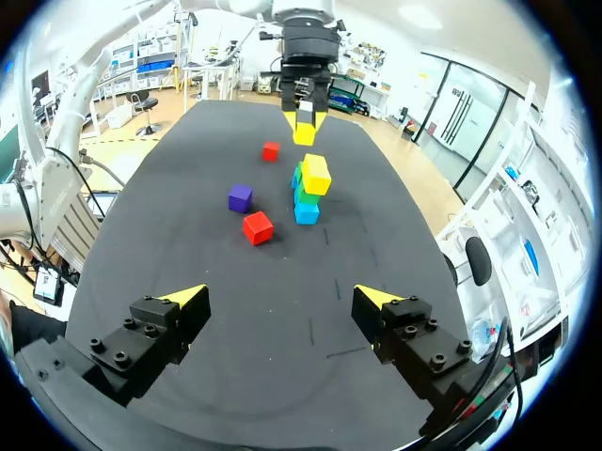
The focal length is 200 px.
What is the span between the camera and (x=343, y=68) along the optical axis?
328.8 centimetres

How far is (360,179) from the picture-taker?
1.494ft

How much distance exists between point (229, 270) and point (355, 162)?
0.433 m

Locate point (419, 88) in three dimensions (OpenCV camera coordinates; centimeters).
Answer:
(308.2, -306.7, 314.2)

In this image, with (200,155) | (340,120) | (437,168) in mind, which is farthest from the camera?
(437,168)

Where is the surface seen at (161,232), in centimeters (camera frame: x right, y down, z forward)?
(-18.9, 2.0, 25.2)

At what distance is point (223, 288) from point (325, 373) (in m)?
0.162

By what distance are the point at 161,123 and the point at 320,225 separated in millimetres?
2829

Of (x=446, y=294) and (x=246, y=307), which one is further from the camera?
(x=446, y=294)

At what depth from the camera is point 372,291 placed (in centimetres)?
9.0

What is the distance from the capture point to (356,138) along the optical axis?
63.8cm

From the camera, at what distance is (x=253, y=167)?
394mm

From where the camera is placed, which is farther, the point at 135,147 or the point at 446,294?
the point at 135,147

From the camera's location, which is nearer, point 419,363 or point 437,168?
point 419,363

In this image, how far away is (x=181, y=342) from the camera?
0.207 feet

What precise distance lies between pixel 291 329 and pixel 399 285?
0.629ft

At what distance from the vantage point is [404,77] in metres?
3.219

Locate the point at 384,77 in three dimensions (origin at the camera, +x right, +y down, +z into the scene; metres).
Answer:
(2.213, -3.289, 3.344)

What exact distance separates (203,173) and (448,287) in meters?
0.541

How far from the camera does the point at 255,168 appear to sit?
0.394 metres

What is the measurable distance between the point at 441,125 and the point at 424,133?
1.749 ft

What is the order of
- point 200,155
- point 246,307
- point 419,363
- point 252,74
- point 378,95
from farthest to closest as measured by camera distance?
point 378,95 → point 252,74 → point 200,155 → point 246,307 → point 419,363

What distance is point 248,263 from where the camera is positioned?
255mm
